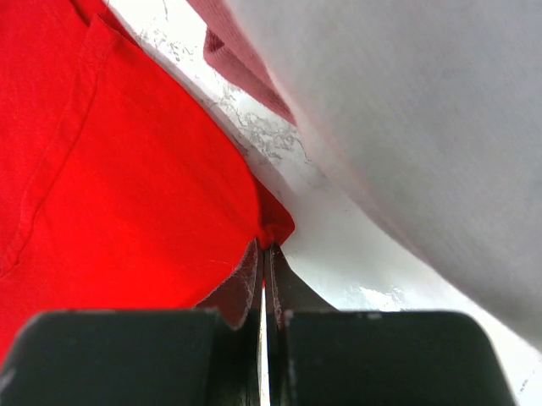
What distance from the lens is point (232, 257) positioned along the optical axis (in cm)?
16.9

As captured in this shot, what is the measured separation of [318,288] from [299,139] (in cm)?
6.8

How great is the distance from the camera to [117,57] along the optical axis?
161mm

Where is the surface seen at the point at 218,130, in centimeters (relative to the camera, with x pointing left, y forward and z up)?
(2.3, 15.0, 3.3)

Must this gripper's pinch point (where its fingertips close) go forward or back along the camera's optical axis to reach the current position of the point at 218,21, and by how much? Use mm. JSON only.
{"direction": "back", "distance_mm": 82}

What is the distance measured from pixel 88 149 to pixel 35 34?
0.07 metres

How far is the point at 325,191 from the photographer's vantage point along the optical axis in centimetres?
13.9

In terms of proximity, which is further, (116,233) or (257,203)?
(116,233)

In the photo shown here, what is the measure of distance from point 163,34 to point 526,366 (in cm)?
20.4

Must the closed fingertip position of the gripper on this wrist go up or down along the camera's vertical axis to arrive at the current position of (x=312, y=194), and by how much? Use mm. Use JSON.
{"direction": "up", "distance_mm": 25}

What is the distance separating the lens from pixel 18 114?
0.20 m

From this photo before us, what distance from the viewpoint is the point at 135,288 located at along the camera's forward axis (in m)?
0.20

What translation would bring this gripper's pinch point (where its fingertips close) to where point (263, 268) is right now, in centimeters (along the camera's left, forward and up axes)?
(0.0, -3.2, -0.2)

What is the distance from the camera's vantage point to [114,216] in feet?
0.63

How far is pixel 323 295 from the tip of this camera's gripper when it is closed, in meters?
0.04

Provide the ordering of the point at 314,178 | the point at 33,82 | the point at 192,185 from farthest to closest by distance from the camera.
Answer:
the point at 33,82
the point at 192,185
the point at 314,178

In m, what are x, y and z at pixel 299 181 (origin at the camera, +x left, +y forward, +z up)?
(-0.013, 0.142, 0.010)

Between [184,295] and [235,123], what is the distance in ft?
0.34

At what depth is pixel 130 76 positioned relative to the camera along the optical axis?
0.531 ft

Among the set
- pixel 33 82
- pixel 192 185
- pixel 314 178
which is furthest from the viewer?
pixel 33 82

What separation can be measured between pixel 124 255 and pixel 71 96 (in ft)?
0.31

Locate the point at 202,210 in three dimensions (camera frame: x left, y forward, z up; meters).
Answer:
(0.034, 0.167, -0.003)

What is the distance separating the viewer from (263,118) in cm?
14.1

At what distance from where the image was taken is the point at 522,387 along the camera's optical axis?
129 mm

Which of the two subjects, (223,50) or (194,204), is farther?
(194,204)

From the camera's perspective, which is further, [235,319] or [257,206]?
[257,206]

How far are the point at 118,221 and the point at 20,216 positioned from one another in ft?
0.29
